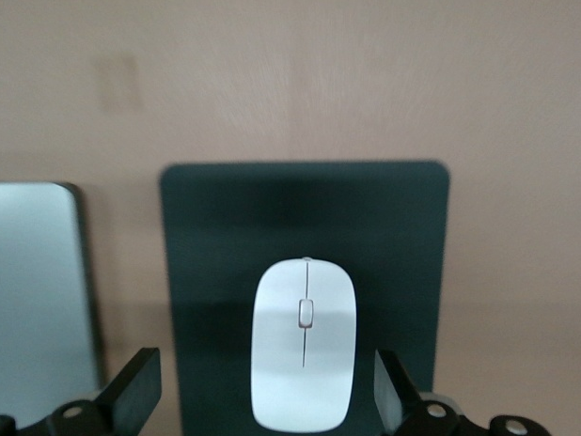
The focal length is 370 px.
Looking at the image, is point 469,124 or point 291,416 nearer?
point 469,124

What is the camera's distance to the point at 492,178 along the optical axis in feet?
0.671

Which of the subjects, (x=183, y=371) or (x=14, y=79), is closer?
(x=14, y=79)

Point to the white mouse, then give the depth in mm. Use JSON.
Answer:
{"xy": [305, 343], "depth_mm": 213}

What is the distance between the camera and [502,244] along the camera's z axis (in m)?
0.212

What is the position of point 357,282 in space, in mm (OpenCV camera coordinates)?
(40, 38, 215)

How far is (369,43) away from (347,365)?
181mm

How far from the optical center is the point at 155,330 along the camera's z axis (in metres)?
0.221

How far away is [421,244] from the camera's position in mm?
211

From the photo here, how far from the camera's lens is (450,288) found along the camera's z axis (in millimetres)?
218

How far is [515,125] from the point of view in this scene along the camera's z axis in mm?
199

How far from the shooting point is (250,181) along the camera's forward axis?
20.3cm

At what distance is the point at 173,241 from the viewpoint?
8.23 inches

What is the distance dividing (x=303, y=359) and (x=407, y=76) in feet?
0.558

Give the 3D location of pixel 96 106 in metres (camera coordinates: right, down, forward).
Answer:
(-0.104, -0.060, 0.194)

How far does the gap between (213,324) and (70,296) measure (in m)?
0.083

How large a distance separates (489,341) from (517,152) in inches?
4.58
